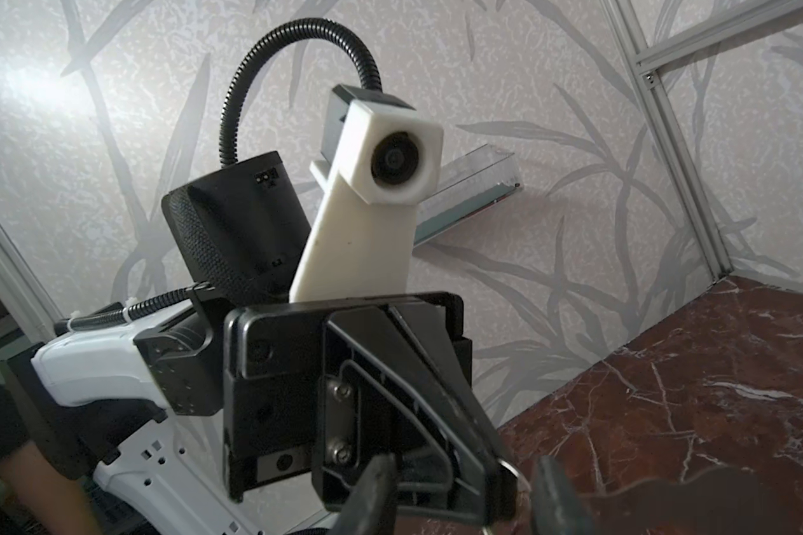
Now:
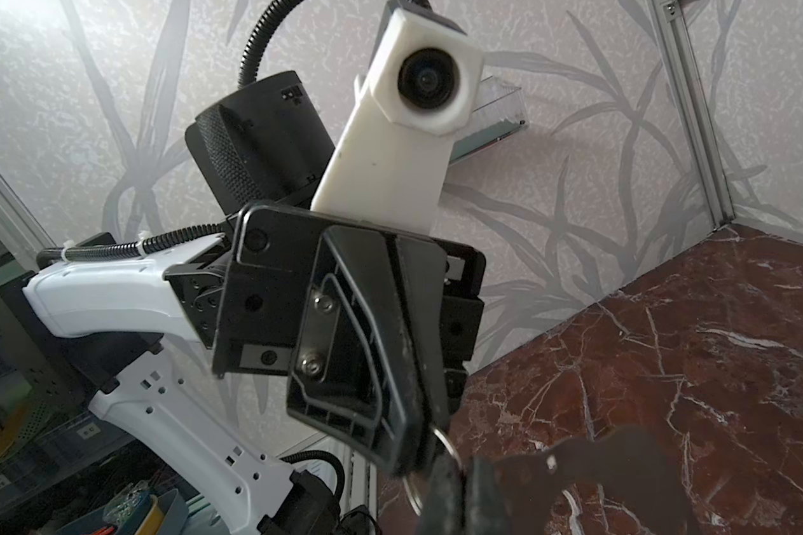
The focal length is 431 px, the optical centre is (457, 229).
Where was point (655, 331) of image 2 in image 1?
[662, 387]
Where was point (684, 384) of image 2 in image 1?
[695, 440]
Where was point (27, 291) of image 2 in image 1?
[34, 362]
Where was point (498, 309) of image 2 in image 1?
[502, 371]
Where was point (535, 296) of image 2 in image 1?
[539, 356]
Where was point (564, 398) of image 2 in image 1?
[575, 462]
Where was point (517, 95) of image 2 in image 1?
[511, 160]
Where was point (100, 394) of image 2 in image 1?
[101, 465]
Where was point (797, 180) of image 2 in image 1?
[787, 230]
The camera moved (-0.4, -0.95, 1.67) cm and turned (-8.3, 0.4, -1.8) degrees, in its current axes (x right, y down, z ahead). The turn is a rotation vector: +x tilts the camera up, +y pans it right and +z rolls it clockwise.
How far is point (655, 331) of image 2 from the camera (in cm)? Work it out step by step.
In image 1: (662, 387)
Lens distortion: small, but non-square pixels can throw off triangulation
Depth by eye ≈ 62.2 cm
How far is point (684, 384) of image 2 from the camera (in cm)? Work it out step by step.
In image 1: (695, 440)
Lens distortion: small, but non-square pixels can throw off triangulation
Depth by eye ≈ 52.5 cm
